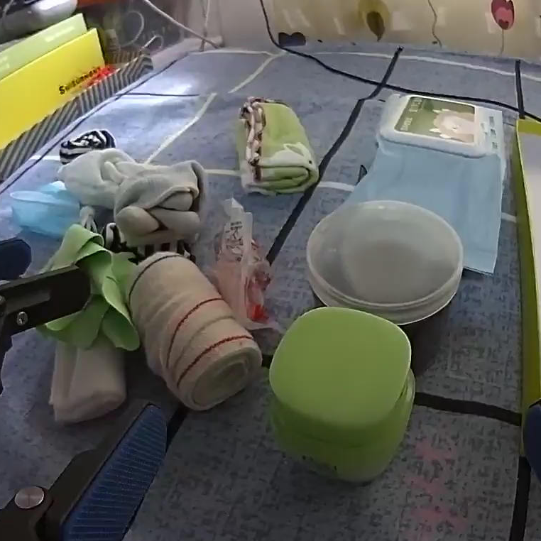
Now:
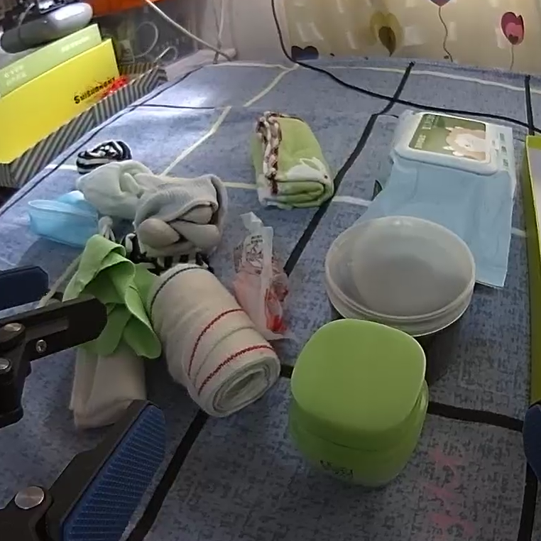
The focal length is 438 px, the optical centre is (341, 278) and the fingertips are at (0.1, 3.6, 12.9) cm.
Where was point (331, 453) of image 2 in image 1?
[313, 448]
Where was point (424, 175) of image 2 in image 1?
[411, 159]
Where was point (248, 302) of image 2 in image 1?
[228, 291]
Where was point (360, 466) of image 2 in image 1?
[344, 461]
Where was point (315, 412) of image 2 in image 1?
[296, 405]
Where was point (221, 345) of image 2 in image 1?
[200, 335]
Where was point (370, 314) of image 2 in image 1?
[353, 301]
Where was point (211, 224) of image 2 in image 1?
[192, 211]
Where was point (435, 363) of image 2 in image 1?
[422, 353]
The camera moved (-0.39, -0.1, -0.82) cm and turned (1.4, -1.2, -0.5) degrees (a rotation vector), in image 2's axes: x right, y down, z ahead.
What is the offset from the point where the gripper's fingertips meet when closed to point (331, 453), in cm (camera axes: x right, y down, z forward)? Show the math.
In image 1: (313, 448)
Lens distortion: too large to triangulate
Depth by eye ≈ 15.7 cm
Right of the camera ≈ -0.4 cm
Down from the camera ≈ 6.6 cm
Offset = (right, down, depth) - fingertips = (-0.4, 6.6, 15.7) - (0.1, 3.6, 12.9) = (-0.5, 3.0, 2.8) cm
Is that point where the fingertips would close? no
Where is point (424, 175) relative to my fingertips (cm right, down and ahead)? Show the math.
In image 1: (411, 159)
Lens distortion: small
With the camera's turn undone = (411, 159) rotated by (-1.4, 1.2, 0.5) degrees = (421, 171)
Disparity in y = 171 - 175 = -4 px, too small to triangulate
Depth by eye ≈ 24.5 cm
Right of the camera ≈ 4.8 cm
Down from the camera ≈ -5.9 cm
Offset = (right, down, depth) - fingertips = (4.8, -5.9, 24.5) - (0.1, 3.6, 12.9) = (4.7, -9.5, 11.6) cm
Is that point where the fingertips would close? no
